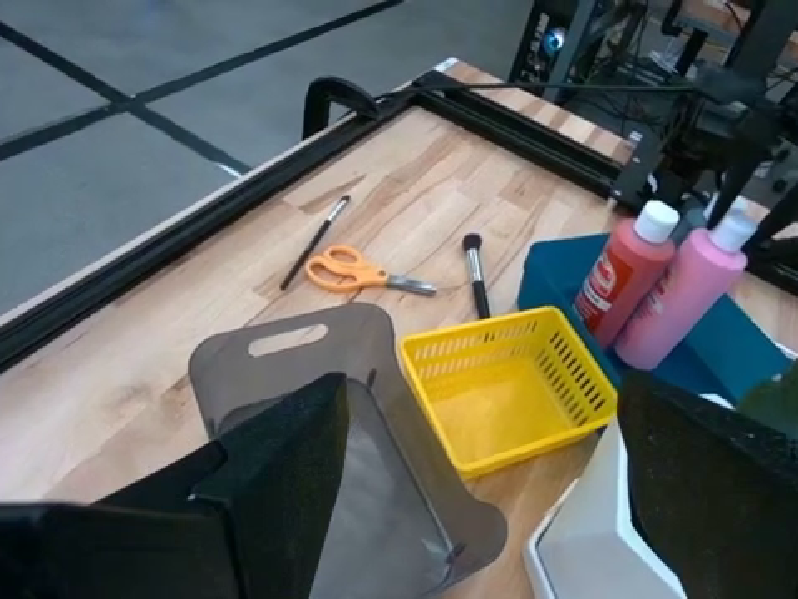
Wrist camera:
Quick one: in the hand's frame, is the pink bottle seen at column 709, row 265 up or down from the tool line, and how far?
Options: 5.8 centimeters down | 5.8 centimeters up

5.8 centimeters down

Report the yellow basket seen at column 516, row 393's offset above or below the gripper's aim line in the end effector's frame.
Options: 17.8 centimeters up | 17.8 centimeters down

17.8 centimeters down

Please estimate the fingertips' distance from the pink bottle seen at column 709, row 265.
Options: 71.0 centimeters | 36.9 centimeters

36.9 centimeters

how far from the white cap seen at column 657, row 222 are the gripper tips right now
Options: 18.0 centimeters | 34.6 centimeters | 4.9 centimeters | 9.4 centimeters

34.6 centimeters

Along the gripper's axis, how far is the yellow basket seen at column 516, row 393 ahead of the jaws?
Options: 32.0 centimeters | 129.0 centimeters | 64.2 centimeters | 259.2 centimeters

32.0 centimeters

